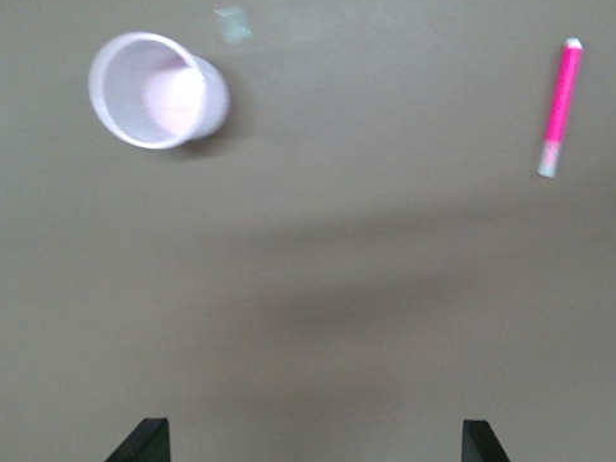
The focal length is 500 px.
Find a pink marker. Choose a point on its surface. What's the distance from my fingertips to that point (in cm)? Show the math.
Where the fingertips would meet: at (317, 431), depth ≈ 16.4 cm
Pink marker: at (560, 108), depth ≈ 47.8 cm
Ahead = object depth - fingertip depth = 47.8 - 16.4 = 31.4 cm
Right of the fingertips ≈ 21.5 cm
Down from the fingertips ≈ -19.3 cm
Total distance = √(ahead² + right² + down²) = √(31.4² + 21.5² + (-19.3)²) = 42.7 cm
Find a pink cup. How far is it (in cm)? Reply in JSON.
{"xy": [154, 92], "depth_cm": 46.9}
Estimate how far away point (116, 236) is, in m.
0.52
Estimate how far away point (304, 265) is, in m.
0.53
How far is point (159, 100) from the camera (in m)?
0.47
